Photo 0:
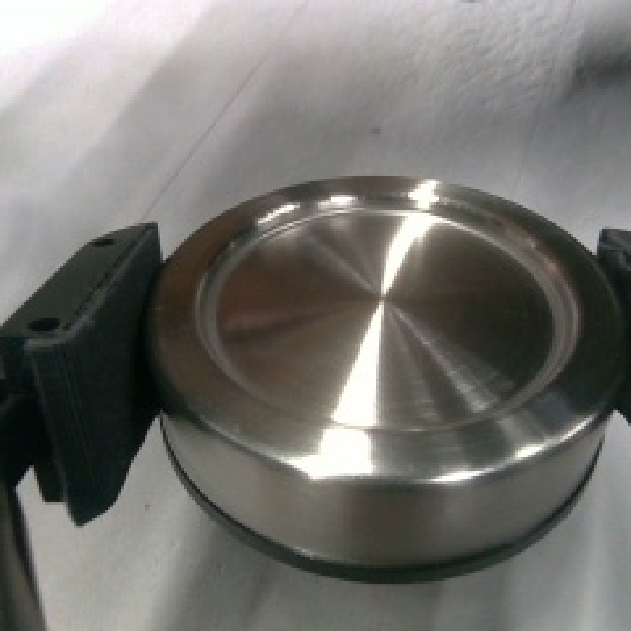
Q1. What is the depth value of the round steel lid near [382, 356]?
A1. 0.084 metres

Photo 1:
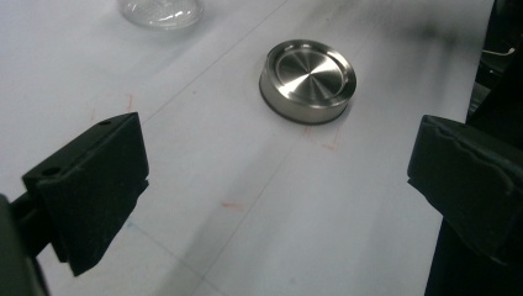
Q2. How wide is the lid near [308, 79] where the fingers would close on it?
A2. 0.067 metres

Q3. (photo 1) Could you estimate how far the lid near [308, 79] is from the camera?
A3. 0.199 metres

